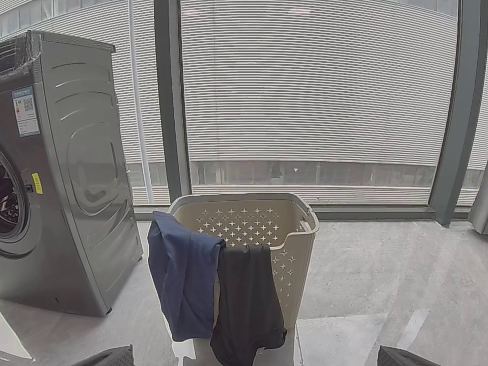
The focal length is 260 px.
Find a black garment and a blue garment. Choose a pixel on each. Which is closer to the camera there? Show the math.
Black garment: at (249, 323), depth ≈ 62.6 cm
Blue garment: at (182, 256), depth ≈ 54.1 cm
Compare the depths: 54.1 < 62.6
Closer to the camera: blue garment
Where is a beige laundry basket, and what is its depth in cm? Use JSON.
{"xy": [280, 220], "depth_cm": 83.8}
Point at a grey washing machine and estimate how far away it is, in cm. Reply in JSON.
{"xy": [19, 123], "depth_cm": 47.7}
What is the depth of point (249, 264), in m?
0.58
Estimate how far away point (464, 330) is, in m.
0.69
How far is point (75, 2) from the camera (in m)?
0.93
